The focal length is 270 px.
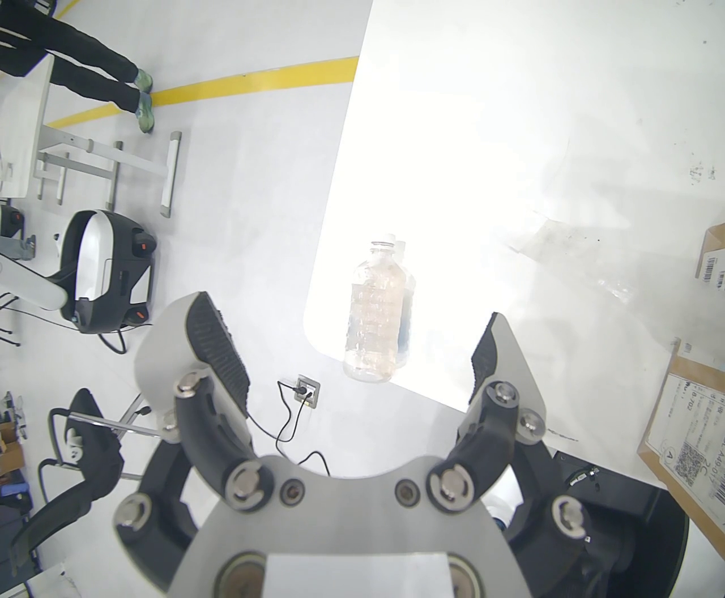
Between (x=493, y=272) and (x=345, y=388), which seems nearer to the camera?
(x=493, y=272)

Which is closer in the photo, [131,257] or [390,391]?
[390,391]

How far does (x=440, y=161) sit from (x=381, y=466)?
3.556ft

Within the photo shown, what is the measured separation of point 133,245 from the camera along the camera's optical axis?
1.445 m

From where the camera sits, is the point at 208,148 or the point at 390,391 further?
the point at 208,148

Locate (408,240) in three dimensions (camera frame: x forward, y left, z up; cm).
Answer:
(35.3, -7.2, 8.0)

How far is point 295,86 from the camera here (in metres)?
1.148

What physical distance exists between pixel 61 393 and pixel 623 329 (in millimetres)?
3599

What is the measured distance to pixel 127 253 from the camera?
1412 millimetres

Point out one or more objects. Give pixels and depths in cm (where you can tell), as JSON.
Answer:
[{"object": "white worktop", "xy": [480, 141], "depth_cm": 31.0}, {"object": "clear plastic bottle", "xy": [379, 294]}]

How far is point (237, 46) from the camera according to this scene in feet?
4.201

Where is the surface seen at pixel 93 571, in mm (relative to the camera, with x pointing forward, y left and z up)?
(2218, 2526, -2608)

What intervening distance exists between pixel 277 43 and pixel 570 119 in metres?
1.472

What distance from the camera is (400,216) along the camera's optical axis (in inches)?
14.00

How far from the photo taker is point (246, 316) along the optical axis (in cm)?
129.6

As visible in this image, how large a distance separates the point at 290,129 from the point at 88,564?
4225 millimetres

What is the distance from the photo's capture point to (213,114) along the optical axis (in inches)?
53.40

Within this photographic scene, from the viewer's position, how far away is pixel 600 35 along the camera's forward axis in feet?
0.816
